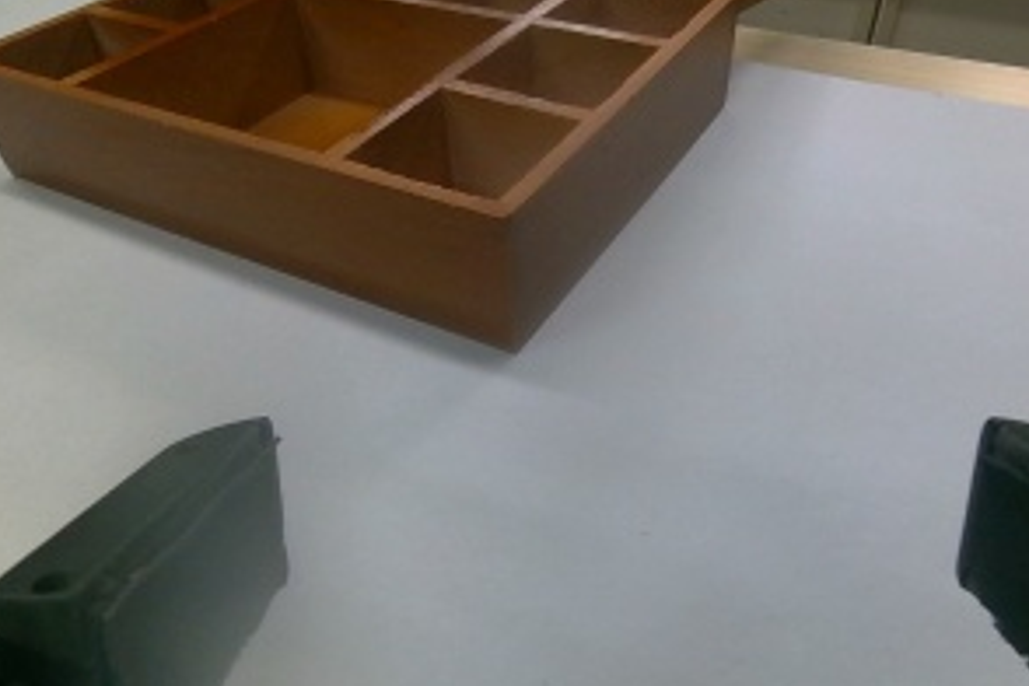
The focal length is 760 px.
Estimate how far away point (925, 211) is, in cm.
28.5
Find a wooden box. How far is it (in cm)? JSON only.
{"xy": [411, 138], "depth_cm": 25.6}
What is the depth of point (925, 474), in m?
0.201
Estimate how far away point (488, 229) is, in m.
0.208
